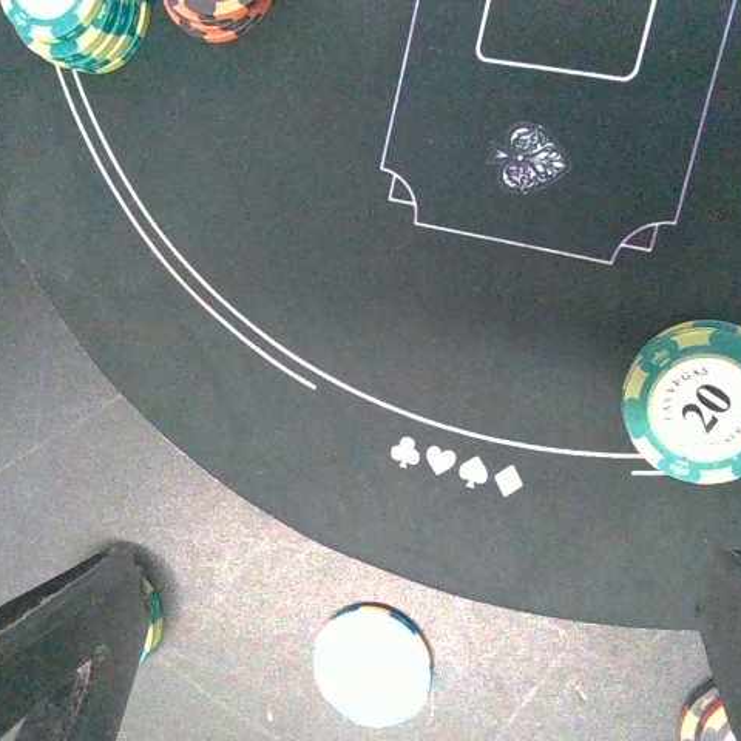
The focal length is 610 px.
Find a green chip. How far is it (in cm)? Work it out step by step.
Position in the image: (707, 402)
Opposite edges: (679, 325), (731, 480)
Size in pixels = sqrt((731 - 679)^2 + (480 - 325)^2) = 163 px
Actual size: about 4.2 cm
Distance = focal length * actual size / size in pixels = 610 * 4.2 / 163 = 15.7 cm
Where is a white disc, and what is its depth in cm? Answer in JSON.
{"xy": [371, 655], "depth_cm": 19.4}
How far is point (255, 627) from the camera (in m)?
0.207
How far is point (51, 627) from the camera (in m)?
0.072
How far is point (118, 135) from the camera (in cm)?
20.4
